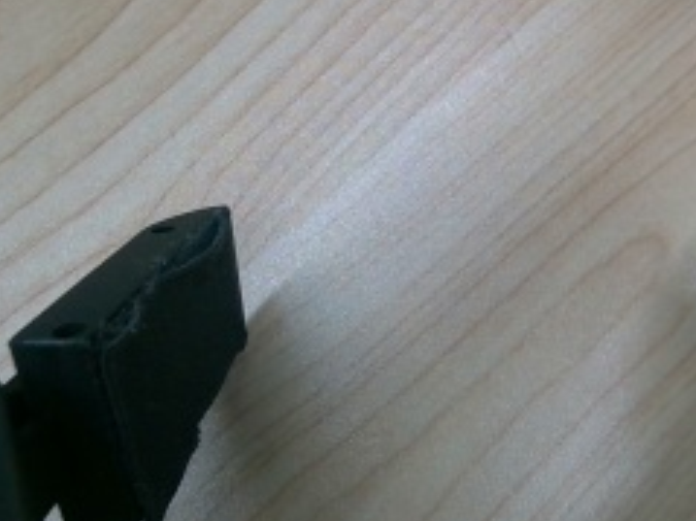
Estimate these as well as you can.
Estimate the camera's range to the surface at x=423, y=513.
Options: 18 centimetres | 9 centimetres
9 centimetres
I need to know if the surface at x=196, y=149 is closer than 20 centimetres to the camera.
Options: Yes | No
Yes
How far does the surface at x=671, y=56 lie from the point of view of this shot?
Options: 12 centimetres | 6 centimetres
12 centimetres
how far away is the surface at x=409, y=504 from the camera in this shot
Options: 9 centimetres | 29 centimetres | 14 centimetres | 20 centimetres
9 centimetres
Is the surface at x=4, y=56 less than 18 centimetres away from where the picture was taken?
Options: No | Yes
Yes
Depth to the surface at x=187, y=446, please.
Options: 8 centimetres | 13 centimetres | 21 centimetres | 5 centimetres
8 centimetres
I want to know how far the surface at x=496, y=4 is from the camera.
Options: 8 centimetres | 13 centimetres
13 centimetres
Please estimate how far the surface at x=187, y=446 lies from the surface at x=409, y=504.
Options: 2 centimetres | 3 centimetres | 6 centimetres | 10 centimetres
3 centimetres
